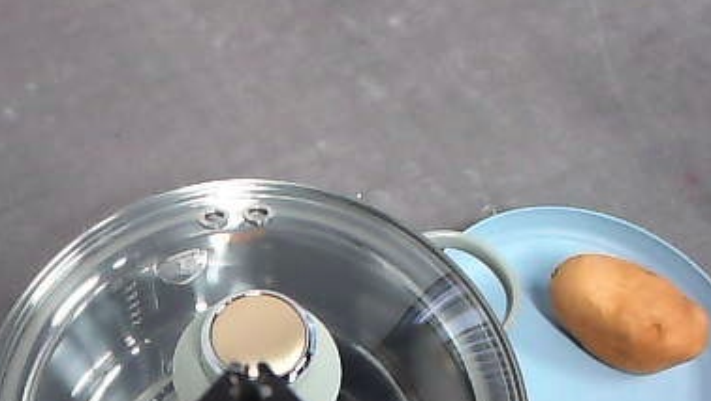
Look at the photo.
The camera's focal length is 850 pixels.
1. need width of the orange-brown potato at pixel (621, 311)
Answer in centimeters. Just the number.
6.1
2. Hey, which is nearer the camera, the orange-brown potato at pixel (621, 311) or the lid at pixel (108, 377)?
lid
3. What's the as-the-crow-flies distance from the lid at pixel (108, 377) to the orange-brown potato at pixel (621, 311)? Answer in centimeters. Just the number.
30.2
